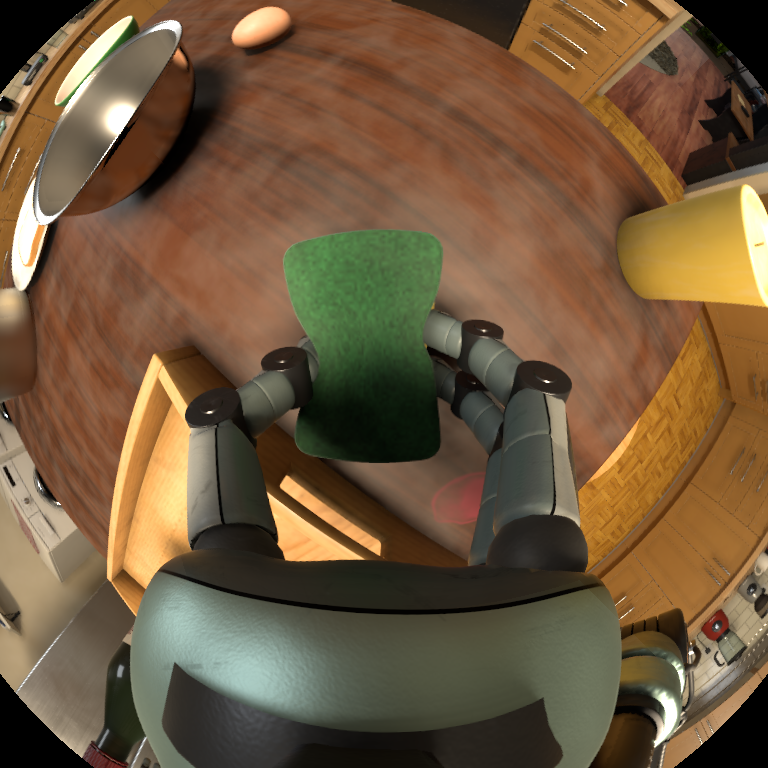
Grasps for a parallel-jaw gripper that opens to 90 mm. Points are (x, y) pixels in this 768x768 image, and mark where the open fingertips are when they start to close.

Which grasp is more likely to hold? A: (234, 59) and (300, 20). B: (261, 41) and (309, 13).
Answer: A

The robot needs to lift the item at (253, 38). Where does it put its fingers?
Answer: [[239, 58], [296, 20]]

